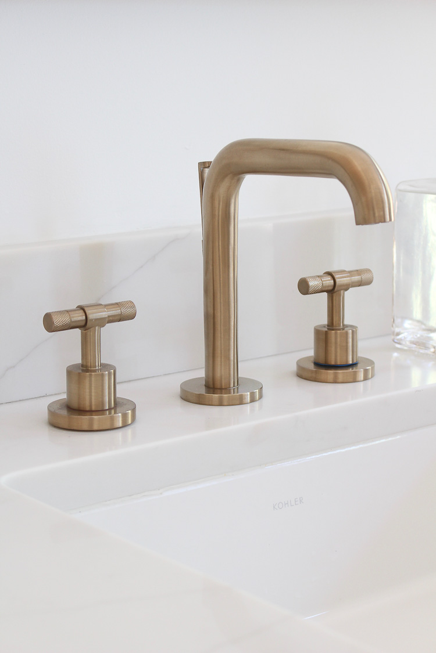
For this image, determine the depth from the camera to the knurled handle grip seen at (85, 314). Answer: 0.748 meters
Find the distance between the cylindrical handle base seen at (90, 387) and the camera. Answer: 0.764 meters
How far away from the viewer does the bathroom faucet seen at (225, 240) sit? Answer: 0.802 meters
